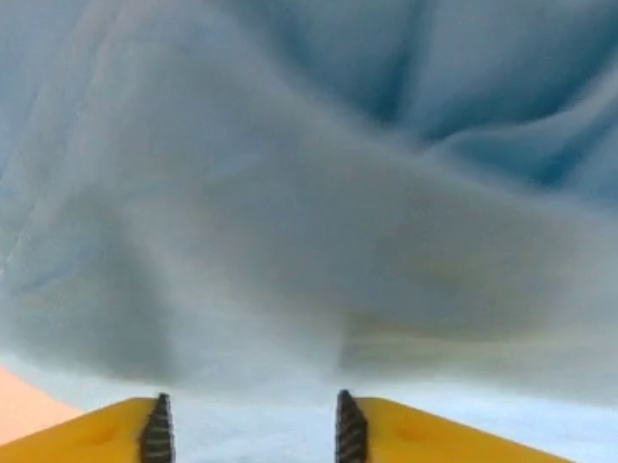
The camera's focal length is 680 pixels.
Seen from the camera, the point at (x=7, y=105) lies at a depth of 101 mm.
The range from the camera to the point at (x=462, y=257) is 103 mm.
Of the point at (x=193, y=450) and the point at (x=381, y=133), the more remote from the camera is the point at (x=193, y=450).
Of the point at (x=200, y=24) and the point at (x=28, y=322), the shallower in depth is the point at (x=200, y=24).
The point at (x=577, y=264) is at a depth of 99 mm.
